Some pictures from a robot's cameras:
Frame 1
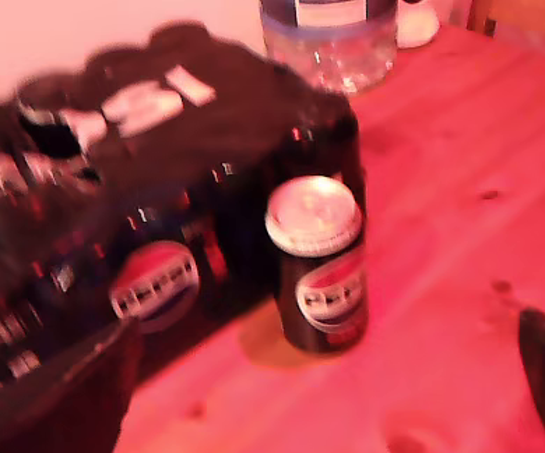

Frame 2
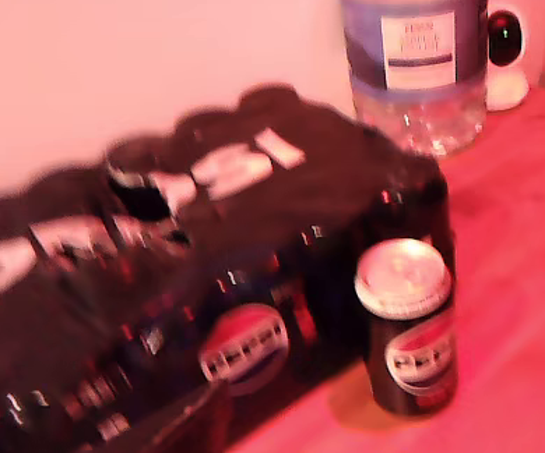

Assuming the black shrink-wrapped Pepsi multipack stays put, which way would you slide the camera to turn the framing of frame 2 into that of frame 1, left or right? Right.
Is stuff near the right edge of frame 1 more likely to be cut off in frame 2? Yes.
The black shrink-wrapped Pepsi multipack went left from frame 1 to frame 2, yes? No.
